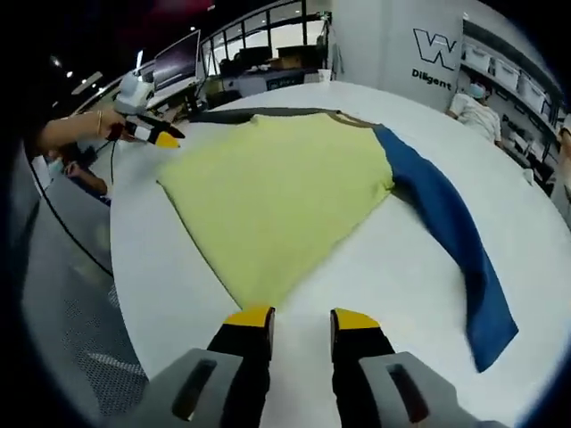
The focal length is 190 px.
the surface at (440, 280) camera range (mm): 158
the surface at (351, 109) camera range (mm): 396
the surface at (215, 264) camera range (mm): 135
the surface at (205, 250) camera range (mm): 140
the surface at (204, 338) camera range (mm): 101
